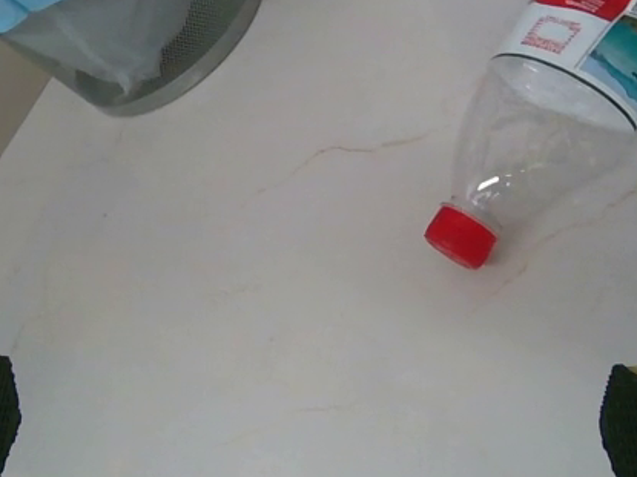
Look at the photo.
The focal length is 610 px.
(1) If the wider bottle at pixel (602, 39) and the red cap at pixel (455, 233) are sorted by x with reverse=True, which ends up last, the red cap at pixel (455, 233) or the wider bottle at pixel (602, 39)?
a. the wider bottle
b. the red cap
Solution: b
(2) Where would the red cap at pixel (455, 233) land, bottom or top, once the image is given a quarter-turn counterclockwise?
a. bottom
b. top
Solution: b
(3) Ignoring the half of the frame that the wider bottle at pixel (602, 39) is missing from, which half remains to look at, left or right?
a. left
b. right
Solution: b
